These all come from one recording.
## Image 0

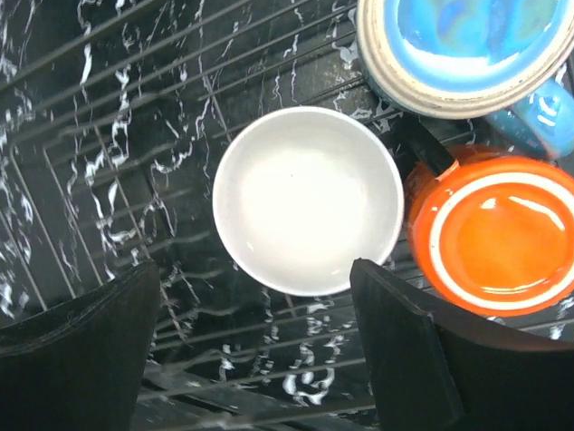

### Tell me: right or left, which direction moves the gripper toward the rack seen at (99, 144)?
left

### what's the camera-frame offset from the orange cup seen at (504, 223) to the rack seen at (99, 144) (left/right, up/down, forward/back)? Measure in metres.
left: 0.268m, up: 0.069m, forward: 0.168m

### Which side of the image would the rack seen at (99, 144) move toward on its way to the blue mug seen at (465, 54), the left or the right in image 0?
right

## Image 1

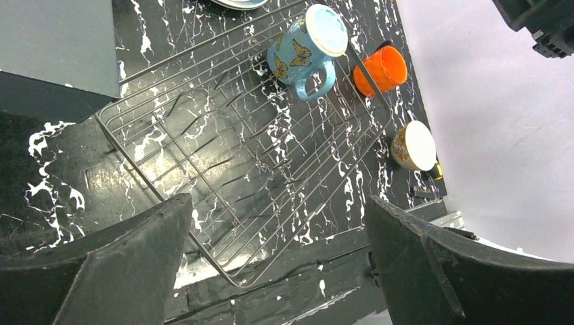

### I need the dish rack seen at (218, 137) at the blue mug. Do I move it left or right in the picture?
right

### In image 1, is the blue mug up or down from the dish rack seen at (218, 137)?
up

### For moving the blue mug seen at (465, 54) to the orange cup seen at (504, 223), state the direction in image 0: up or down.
down

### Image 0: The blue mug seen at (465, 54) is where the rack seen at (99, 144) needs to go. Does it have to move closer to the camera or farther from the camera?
closer

